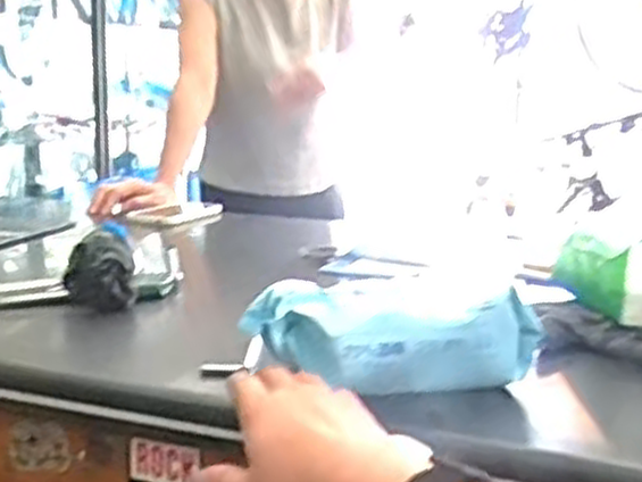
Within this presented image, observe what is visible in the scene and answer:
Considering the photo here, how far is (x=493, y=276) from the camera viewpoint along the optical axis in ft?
3.361

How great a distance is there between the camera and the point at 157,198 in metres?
1.510

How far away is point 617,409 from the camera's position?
0.727 metres

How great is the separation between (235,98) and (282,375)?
1320 millimetres

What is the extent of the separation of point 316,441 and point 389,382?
0.136 meters

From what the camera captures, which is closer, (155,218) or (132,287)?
(132,287)

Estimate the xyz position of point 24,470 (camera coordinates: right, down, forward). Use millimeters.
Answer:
(-246, 190, 740)

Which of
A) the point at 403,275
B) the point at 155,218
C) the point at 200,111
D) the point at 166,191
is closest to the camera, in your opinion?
the point at 403,275

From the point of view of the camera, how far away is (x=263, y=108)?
175.7cm

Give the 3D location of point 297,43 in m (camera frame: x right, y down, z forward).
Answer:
(-0.050, -0.411, 1.881)

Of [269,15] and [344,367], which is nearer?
[344,367]

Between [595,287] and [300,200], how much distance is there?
1104 mm

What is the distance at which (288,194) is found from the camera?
1.833 meters

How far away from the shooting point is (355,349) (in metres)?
0.605

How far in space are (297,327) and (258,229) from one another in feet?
3.692

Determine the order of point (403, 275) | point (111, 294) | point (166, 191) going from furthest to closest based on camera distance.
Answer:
point (166, 191) → point (403, 275) → point (111, 294)

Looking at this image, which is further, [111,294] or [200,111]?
[200,111]

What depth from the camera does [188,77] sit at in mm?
1690

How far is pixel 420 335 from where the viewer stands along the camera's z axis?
616 millimetres

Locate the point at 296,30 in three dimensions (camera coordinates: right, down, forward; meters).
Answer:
(-0.052, -0.437, 1.872)

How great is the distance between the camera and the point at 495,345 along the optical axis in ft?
2.093

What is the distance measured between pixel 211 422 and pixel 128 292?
24.7cm

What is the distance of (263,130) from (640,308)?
1.122 meters
